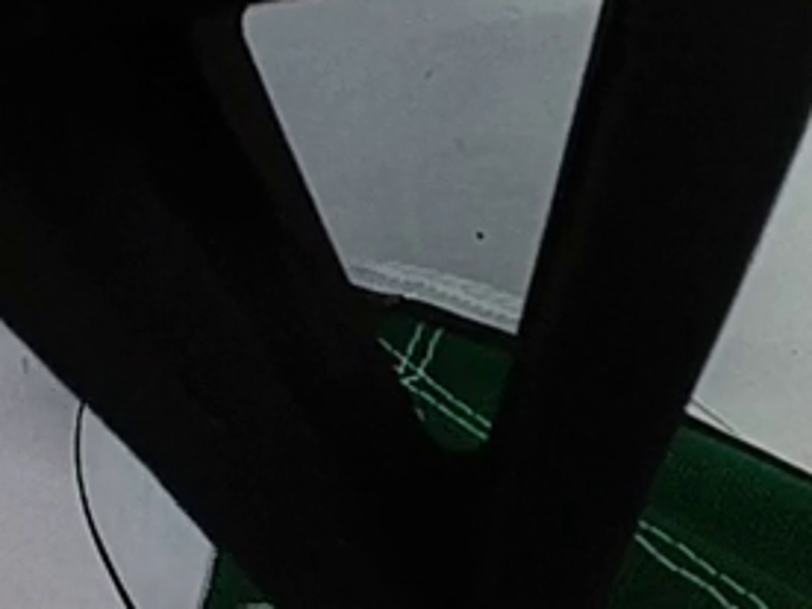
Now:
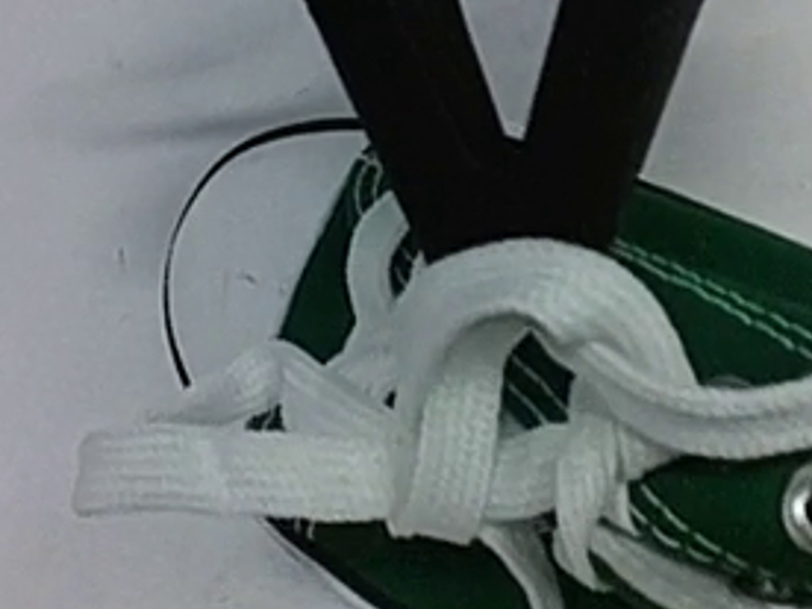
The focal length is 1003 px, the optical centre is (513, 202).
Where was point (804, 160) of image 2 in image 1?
[796, 322]
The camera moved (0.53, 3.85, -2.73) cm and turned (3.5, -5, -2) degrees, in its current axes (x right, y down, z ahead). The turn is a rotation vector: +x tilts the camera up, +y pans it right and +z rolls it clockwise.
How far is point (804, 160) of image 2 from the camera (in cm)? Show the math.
Match in image 1: (796, 322)
Lens distortion: too large to triangulate
Estimated depth ≈ 17.9 cm
